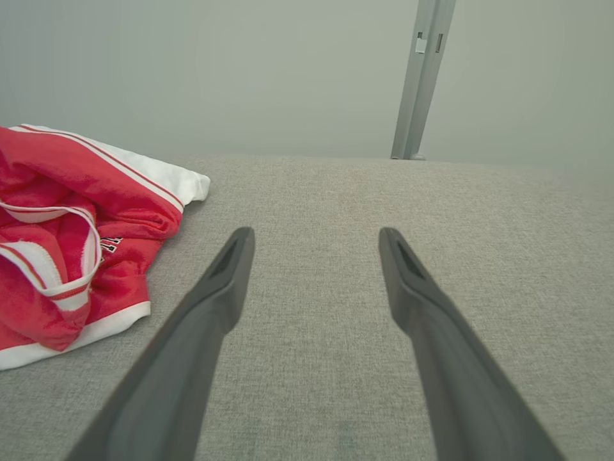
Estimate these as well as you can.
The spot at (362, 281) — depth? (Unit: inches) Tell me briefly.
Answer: The camera sees the spot at (362, 281) at a depth of 9.3 inches.
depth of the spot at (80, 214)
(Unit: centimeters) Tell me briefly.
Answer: Along the camera's viewing axis, the spot at (80, 214) is 20.7 centimeters out.
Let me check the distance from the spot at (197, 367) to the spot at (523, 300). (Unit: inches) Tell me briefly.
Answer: Between the spot at (197, 367) and the spot at (523, 300), the distance is 9.5 inches.
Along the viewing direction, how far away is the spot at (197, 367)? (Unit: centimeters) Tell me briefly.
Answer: The spot at (197, 367) appears at a camera distance of 6.7 centimeters.
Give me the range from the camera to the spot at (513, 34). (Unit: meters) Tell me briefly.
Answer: The distance from the camera to the spot at (513, 34) is 0.588 meters.
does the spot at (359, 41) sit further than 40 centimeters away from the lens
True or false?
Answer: true
